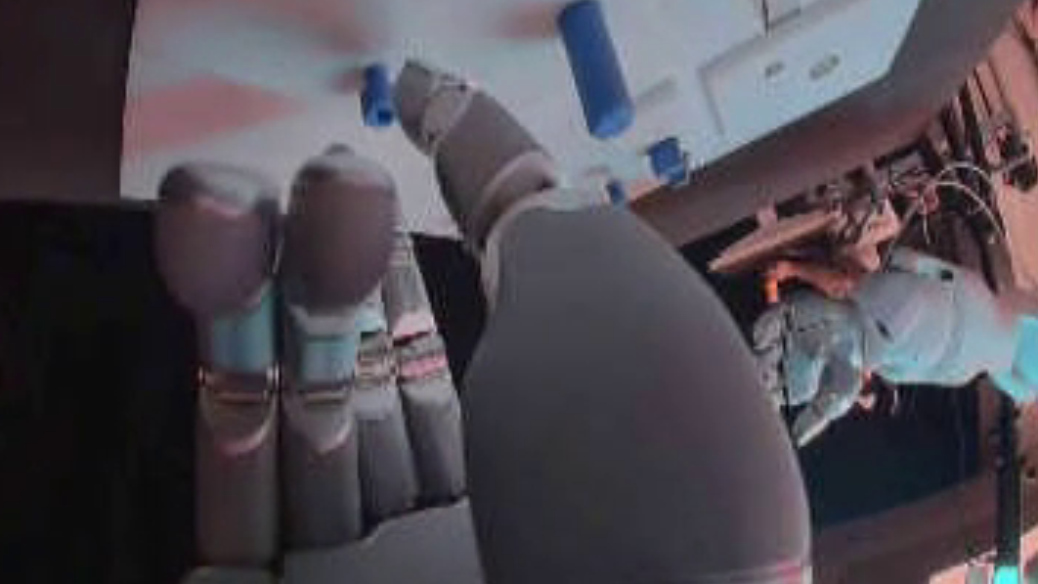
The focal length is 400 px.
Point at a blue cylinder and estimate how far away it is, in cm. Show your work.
Position in the image: (596, 66)
Opposite edges: (576, 1), (615, 136)
Span in the image = √((615 - 576)² + (136 - 1)²) = 141 px
Real span ≈ 4.1 cm
Depth = focal length × real span / span in the image = 400 × 4.1 / 141 = 11.6 cm
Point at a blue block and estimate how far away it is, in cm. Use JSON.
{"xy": [376, 98], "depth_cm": 12.8}
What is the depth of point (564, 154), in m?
0.241
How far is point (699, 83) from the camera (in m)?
0.197
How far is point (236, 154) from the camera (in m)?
0.150
